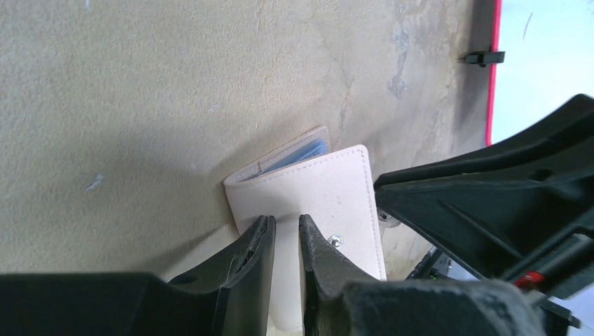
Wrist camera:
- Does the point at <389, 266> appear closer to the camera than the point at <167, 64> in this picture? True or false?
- False.
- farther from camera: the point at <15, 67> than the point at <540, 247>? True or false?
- False.
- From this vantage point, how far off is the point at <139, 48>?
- 10.8 centimetres.
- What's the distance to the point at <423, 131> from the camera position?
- 32.7 centimetres.
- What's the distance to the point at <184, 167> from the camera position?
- 13.0 centimetres.
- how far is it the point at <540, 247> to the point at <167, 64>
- 19.1 centimetres.
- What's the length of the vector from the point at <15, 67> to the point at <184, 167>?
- 6.1 centimetres.
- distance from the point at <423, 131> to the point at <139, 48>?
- 29.1 centimetres.
